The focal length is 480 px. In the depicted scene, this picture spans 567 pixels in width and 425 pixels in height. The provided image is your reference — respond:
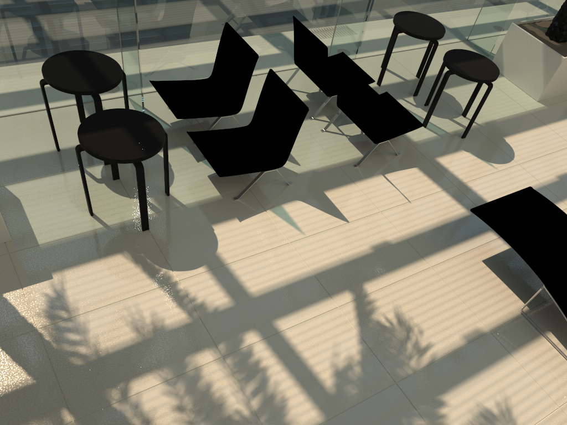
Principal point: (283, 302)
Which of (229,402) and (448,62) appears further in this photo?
(448,62)

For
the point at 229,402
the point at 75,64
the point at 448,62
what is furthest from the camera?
the point at 448,62

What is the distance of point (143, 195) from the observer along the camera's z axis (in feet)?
13.3

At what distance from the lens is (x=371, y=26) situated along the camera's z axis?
6.61 m

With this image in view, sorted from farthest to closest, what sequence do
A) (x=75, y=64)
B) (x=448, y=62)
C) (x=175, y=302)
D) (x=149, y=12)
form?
(x=448, y=62), (x=149, y=12), (x=75, y=64), (x=175, y=302)

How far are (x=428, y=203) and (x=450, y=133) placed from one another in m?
1.53

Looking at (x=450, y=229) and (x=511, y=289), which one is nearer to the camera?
(x=511, y=289)

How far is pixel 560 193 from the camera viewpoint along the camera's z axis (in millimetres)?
5788

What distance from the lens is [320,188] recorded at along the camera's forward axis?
512 centimetres

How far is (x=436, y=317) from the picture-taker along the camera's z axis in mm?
4337

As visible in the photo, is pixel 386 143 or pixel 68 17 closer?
pixel 68 17

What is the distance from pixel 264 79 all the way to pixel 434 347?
13.6 feet

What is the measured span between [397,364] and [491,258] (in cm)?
179

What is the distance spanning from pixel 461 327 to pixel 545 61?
4.82m

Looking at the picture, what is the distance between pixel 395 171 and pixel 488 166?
1.28 meters

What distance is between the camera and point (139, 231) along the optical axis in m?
4.36

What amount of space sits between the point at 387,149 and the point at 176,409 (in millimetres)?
3990

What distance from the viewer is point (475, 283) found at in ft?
15.3

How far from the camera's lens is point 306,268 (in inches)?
174

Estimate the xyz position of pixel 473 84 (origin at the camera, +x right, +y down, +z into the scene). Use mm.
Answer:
(2771, -3168, 7032)

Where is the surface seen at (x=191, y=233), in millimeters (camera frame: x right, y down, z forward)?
(-850, -637, 4453)

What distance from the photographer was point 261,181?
16.5ft

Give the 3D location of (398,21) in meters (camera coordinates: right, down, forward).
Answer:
(1.44, -3.53, 6.06)
